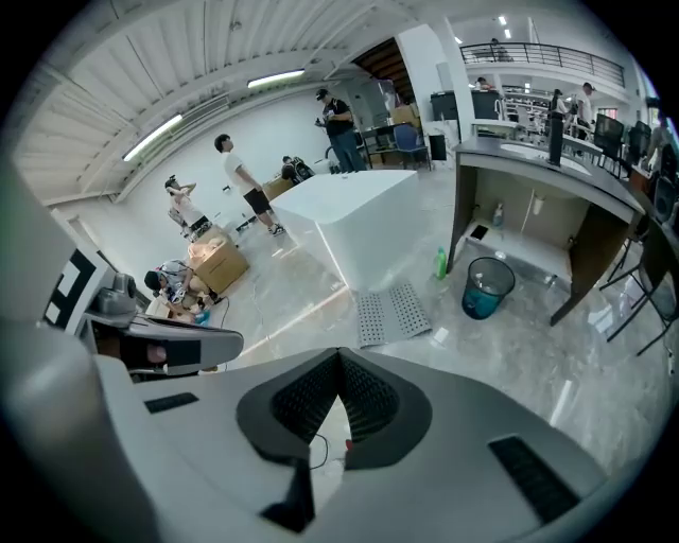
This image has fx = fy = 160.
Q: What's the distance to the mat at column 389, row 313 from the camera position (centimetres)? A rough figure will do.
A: 93 centimetres
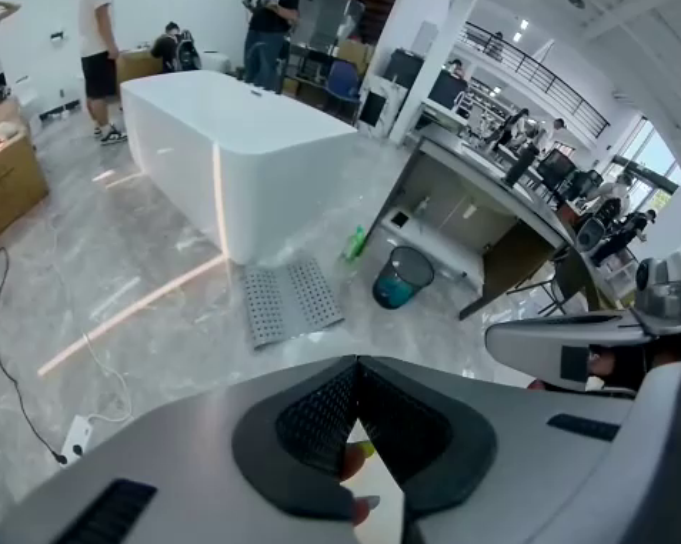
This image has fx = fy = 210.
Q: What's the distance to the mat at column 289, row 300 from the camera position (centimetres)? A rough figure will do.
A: 97 centimetres
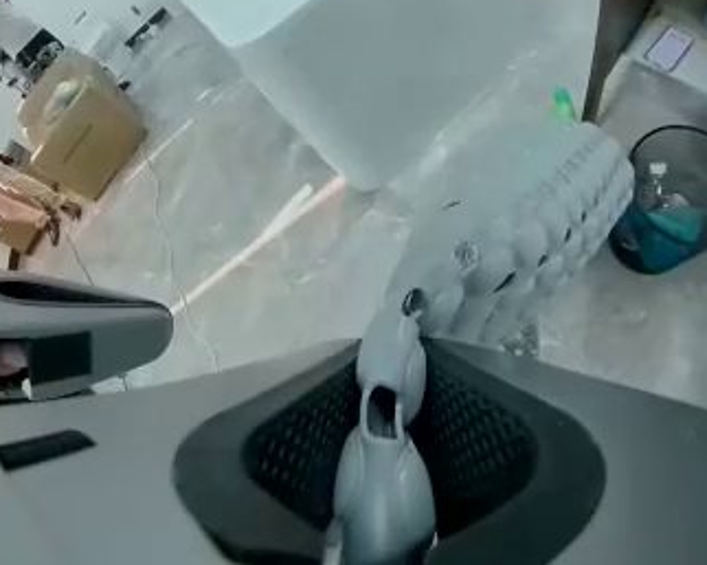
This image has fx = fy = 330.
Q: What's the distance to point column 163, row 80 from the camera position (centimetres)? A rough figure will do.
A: 198 centimetres
